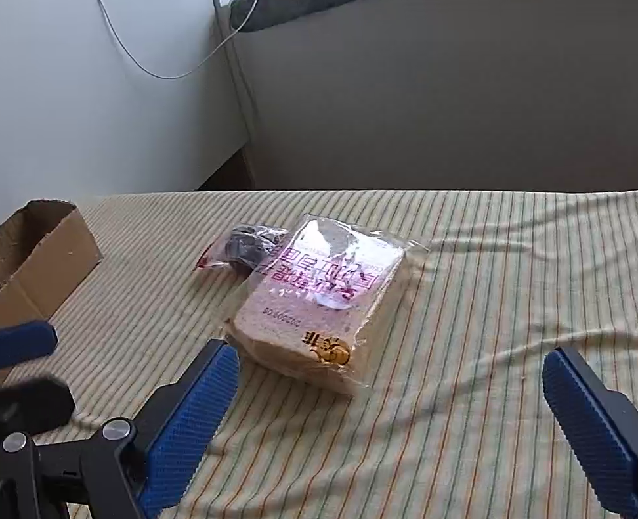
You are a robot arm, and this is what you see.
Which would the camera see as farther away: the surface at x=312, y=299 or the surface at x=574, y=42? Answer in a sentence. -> The farther one is the surface at x=574, y=42.
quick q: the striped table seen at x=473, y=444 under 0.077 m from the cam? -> No
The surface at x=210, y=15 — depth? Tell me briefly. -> Maybe 0.692 m.
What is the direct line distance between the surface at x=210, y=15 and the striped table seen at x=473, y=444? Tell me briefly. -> Just about 0.834 m.
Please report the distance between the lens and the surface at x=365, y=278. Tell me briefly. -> Around 0.228 m.
